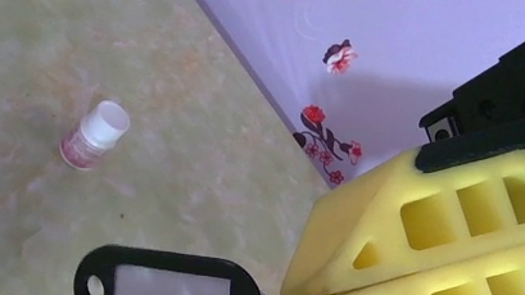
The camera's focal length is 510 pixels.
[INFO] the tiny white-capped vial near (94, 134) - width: 2.6 cm
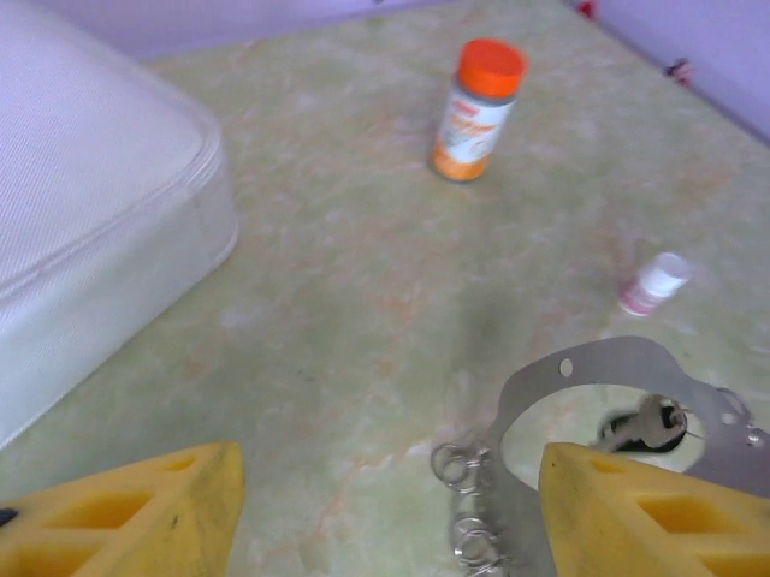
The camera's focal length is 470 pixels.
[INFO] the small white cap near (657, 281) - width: 2.9 cm
